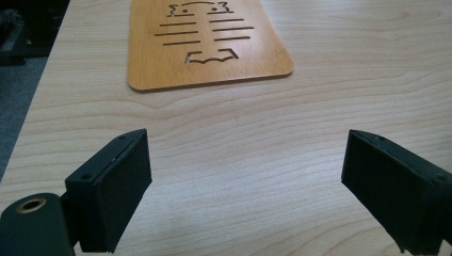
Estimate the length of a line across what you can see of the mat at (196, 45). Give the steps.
Real span ≈ 14.1 cm
Edges: (129, 45), (283, 45)
Span in pixels = 283 - 129 = 154 px
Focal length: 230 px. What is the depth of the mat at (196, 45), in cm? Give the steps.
Distance from the camera = focal length · real span / span in pixels = 230 · 14.1 / 154 = 21.1 cm
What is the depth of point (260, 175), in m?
0.148
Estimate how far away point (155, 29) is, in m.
0.222
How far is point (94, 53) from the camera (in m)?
0.204
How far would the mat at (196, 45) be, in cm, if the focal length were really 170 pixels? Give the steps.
Distance from the camera = focal length · real span / span in pixels = 170 · 14.1 / 154 = 15.6 cm
